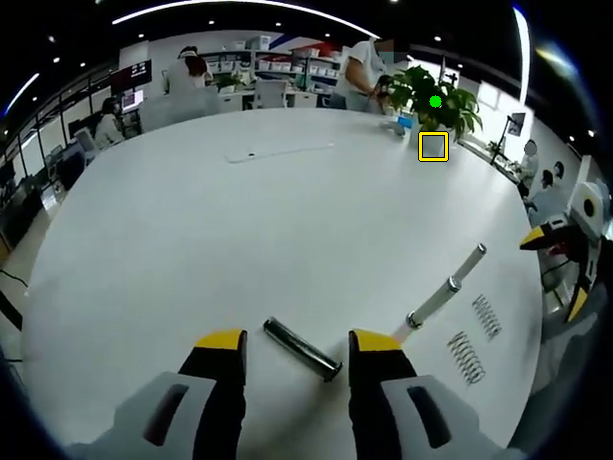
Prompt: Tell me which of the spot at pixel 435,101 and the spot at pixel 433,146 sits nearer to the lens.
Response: spot at pixel 435,101

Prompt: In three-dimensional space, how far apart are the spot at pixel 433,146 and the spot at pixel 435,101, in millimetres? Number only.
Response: 182

